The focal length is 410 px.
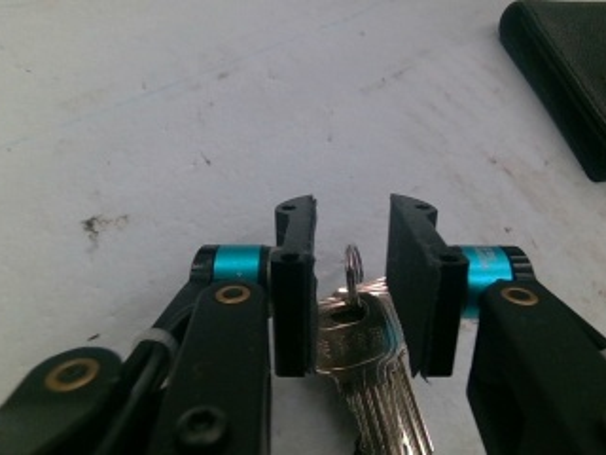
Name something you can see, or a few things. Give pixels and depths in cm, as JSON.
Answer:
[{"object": "keys", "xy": [360, 349], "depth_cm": 10.9}]

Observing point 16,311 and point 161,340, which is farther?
point 16,311

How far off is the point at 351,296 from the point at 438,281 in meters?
0.03

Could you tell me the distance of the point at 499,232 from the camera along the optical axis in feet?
0.48

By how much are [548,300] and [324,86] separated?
124mm

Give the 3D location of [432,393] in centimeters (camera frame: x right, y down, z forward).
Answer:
(3.7, 4.8, 11.7)

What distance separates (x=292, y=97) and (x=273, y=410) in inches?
4.41

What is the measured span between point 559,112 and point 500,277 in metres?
0.13

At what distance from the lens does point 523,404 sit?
0.184 ft

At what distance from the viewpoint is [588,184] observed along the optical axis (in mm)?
165

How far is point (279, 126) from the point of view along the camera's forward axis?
15.3 centimetres

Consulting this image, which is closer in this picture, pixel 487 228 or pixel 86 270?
pixel 86 270

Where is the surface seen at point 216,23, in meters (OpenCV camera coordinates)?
(-0.036, -0.086, 0.173)

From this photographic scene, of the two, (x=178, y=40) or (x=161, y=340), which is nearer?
(x=161, y=340)

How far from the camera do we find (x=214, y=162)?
142mm

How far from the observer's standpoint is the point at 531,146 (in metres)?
0.17

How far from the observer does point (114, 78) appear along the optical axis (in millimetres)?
151

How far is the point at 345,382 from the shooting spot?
11.0 cm
